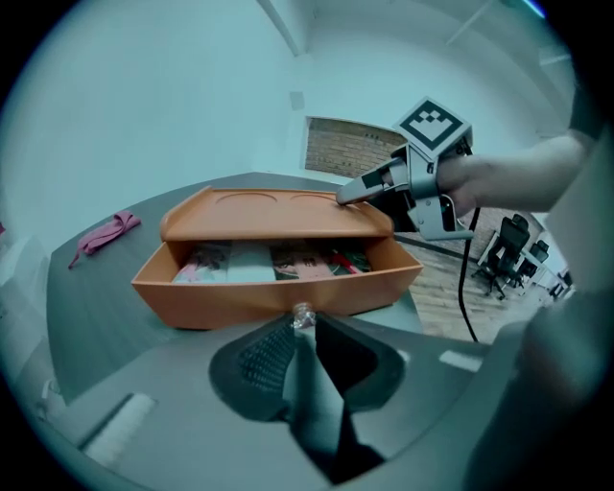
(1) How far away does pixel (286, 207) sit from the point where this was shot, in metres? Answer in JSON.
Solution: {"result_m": 0.179}
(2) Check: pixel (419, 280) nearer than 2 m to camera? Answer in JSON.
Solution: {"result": true}
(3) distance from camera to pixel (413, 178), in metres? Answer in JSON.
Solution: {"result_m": 0.120}
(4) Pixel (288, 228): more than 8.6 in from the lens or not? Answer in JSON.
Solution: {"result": false}
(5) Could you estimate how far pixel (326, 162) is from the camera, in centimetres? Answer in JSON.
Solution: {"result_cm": 156.5}
